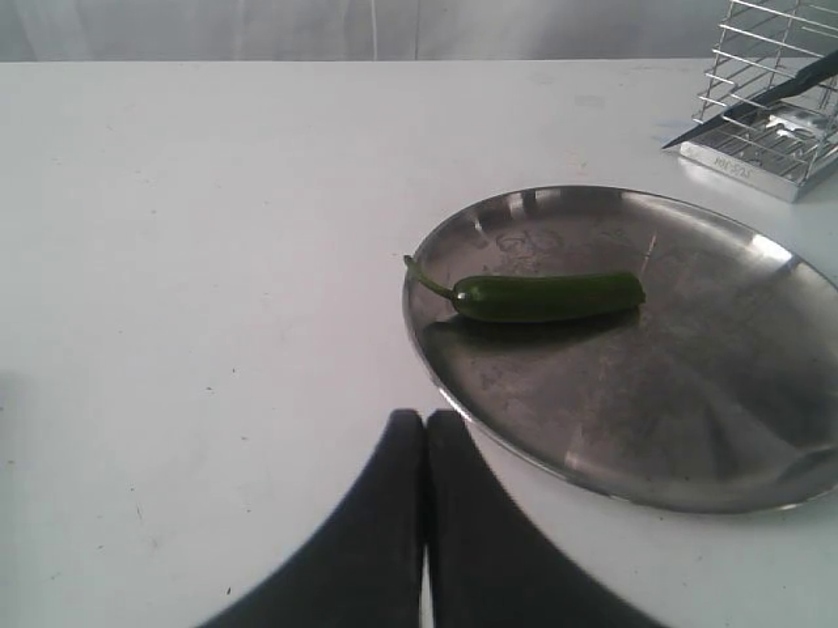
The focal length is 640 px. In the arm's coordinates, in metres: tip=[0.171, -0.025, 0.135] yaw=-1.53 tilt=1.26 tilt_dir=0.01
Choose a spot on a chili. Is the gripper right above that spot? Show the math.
Chili: at (544, 296)
Spot straight below the gripper: below the image
Gap right in the image ≈ 0.079 m
Gap up in the image ≈ 0.202 m
Image right, in the arm's axes = (cos(yaw), sin(yaw)) = (cos(-1.53), sin(-1.53)) = (0.041, -0.999)
Image up, in the arm's axes = (-sin(yaw), cos(yaw)) = (0.999, 0.041)
Move = gap right · image right + gap up · image up = 0.079 · (0.041, -0.999) + 0.202 · (0.999, 0.041) = (0.205, -0.071) m
Goal = tip + move = (0.171, -0.025) + (0.205, -0.071) = (0.376, -0.096) m
Distance to move = √(0.205² + (-0.071)²) = 0.217 m
Lined up (within 0.02 m)? 0.217 ≥ 0.02, so no
